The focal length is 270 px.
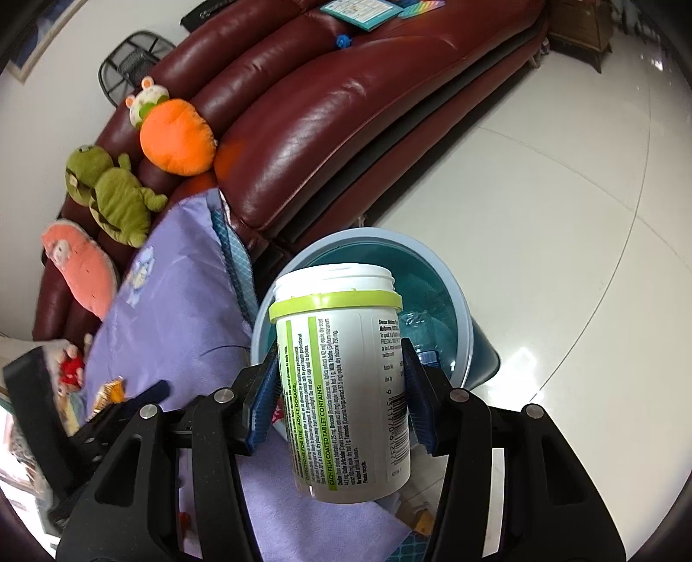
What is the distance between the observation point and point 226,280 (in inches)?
14.90

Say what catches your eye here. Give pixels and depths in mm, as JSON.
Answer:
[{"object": "white pill jar", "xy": [346, 385], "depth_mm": 86}]

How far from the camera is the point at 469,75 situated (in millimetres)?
555

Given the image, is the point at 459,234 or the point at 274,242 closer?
the point at 274,242

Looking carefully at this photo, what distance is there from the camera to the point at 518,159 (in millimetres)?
654

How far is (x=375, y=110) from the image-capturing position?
49.8cm

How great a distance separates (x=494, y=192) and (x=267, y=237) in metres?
0.64

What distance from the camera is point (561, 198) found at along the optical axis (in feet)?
1.79

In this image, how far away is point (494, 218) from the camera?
63.9 cm

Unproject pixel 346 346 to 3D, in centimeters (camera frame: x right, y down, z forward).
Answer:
(0.2, 2.3, 9.0)

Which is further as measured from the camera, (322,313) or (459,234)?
(459,234)

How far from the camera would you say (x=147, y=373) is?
0.29 metres

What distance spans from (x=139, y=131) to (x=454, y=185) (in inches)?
45.28

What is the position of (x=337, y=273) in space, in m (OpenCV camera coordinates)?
(-0.002, -0.002, 0.097)

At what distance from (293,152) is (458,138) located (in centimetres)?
65.1

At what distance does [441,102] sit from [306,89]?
36.8 cm

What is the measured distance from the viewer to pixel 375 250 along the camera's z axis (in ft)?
0.93
